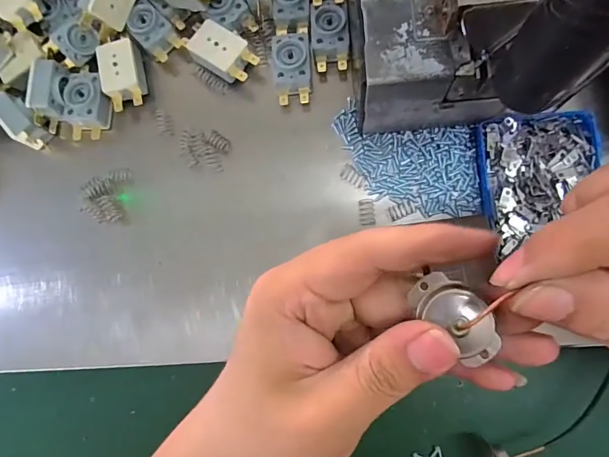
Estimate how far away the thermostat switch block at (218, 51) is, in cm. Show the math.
Opposite edges: (188, 40), (247, 77)
Physical size ≈ 5.0 cm
Size in pixels = sqrt((247 - 188)^2 + (77 - 40)^2) = 70 px
Focal length ≈ 410 px
Depth = focal length * physical size / size in pixels = 410 * 5.0 / 70 = 29.3 cm
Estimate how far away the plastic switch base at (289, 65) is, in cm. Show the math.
Opposite edges: (294, 33), (301, 103)
Physical size ≈ 5.0 cm
Size in pixels = sqrt((301 - 294)^2 + (103 - 33)^2) = 70 px
Depth = focal length * physical size / size in pixels = 410 * 5.0 / 70 = 29.3 cm
